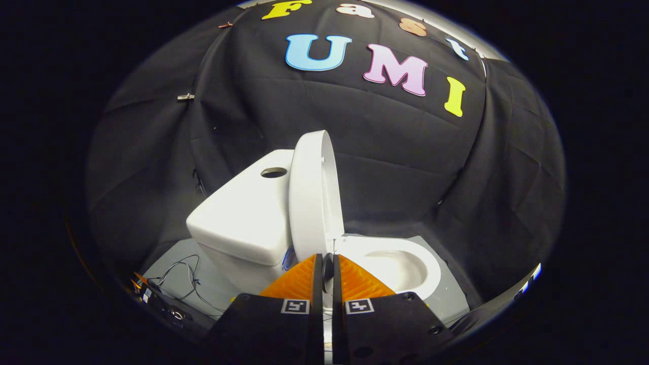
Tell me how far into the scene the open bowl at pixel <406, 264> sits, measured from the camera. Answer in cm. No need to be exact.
58
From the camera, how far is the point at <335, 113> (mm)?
739
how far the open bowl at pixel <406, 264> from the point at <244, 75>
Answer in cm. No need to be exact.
133
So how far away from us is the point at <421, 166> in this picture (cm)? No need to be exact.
91
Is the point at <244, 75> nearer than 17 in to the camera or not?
No
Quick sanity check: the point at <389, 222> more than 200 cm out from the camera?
No
